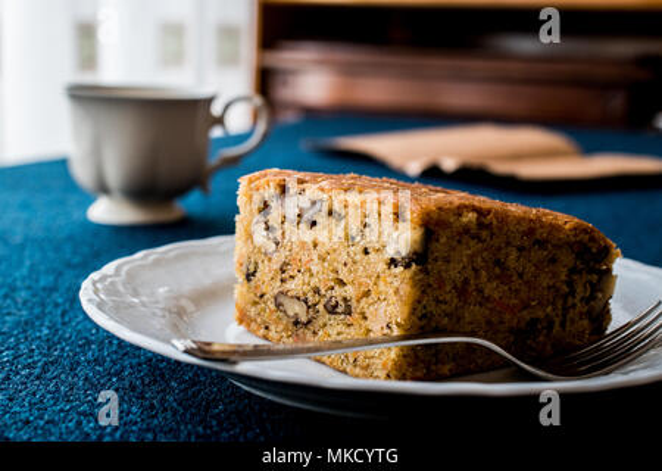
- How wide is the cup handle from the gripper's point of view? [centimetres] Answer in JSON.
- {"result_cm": 2.8}
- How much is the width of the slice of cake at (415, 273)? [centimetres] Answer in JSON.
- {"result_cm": 7.0}
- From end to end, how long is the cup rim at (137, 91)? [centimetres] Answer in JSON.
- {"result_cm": 8.0}
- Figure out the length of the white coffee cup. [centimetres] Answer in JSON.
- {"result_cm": 10.1}
